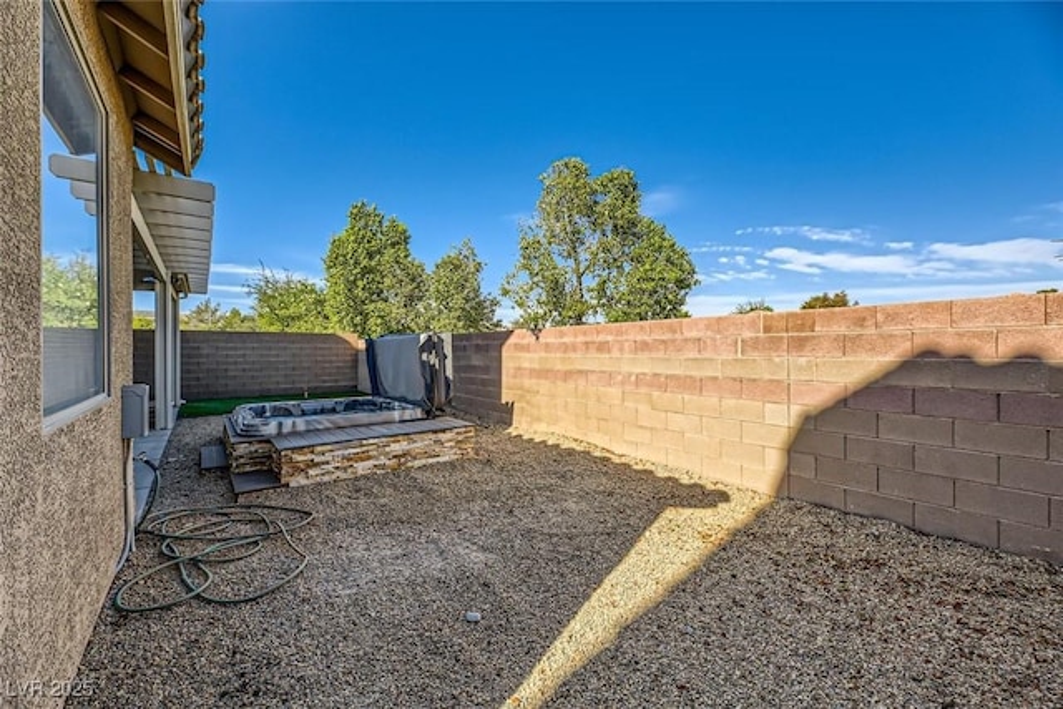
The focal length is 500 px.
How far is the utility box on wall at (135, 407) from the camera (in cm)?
306.4
